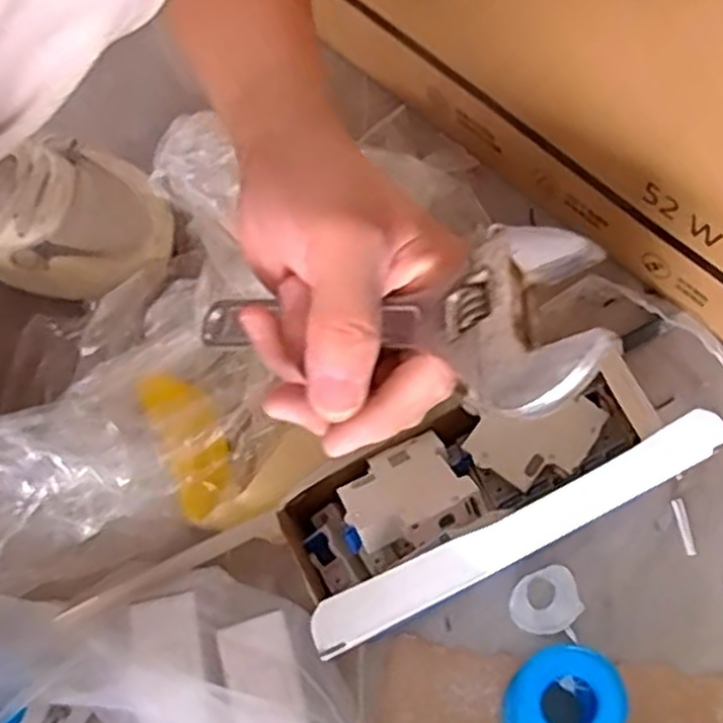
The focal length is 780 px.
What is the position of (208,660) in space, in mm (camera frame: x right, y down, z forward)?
(-80, 164, 433)

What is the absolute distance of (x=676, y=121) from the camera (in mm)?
383

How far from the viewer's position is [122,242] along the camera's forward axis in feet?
1.854

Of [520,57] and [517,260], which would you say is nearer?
[517,260]

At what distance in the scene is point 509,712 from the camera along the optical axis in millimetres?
425

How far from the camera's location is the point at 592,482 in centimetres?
33.9

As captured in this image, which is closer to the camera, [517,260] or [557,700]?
[517,260]

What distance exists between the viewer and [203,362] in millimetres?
543

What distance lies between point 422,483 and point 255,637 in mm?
128

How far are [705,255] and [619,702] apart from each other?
0.263m

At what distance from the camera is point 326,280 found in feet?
0.905

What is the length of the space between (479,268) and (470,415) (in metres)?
0.187

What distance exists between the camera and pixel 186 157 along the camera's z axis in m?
0.563

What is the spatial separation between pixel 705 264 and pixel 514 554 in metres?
0.228

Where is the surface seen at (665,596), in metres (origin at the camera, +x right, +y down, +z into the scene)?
(0.190, 0.147, 0.449)

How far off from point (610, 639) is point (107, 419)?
1.061 ft

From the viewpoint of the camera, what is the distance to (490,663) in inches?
17.90

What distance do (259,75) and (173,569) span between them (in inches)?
11.51

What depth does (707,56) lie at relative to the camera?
339 millimetres

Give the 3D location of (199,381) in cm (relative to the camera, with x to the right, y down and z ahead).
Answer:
(-9.9, 1.6, 53.6)
